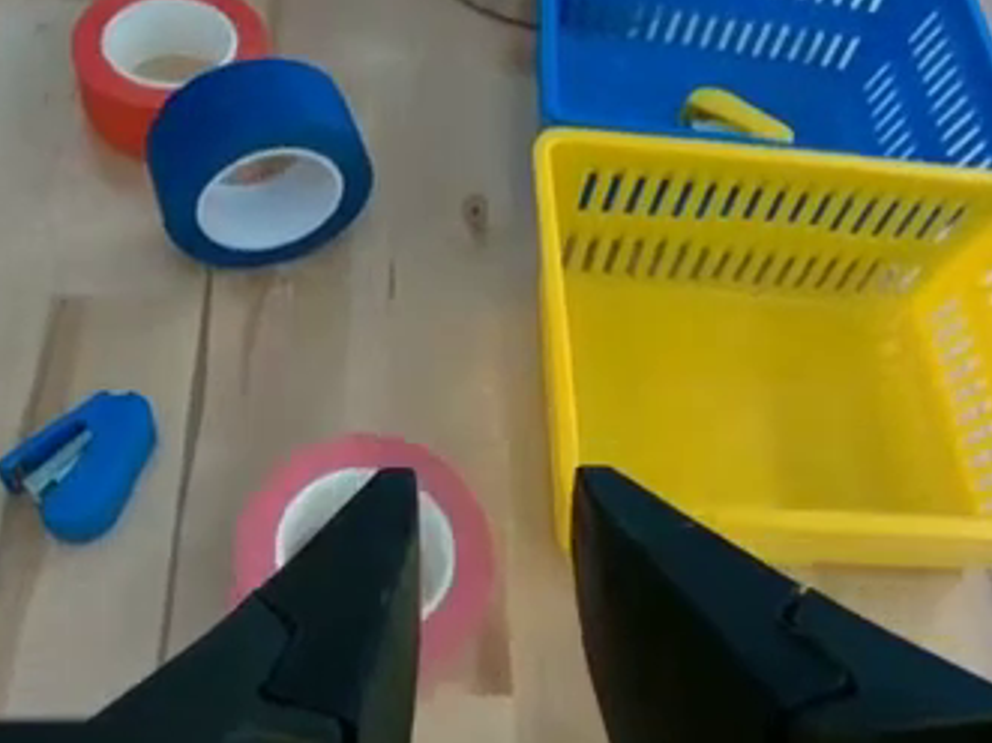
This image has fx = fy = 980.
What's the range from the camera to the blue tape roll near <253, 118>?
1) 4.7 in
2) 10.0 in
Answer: 2
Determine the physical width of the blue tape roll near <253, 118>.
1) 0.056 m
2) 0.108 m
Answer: 1
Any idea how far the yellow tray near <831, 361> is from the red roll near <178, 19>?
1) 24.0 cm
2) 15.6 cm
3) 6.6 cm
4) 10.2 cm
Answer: 1
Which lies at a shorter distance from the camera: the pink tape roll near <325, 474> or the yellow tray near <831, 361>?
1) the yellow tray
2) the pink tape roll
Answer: 2
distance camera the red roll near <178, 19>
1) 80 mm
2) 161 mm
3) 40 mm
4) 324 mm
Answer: 4
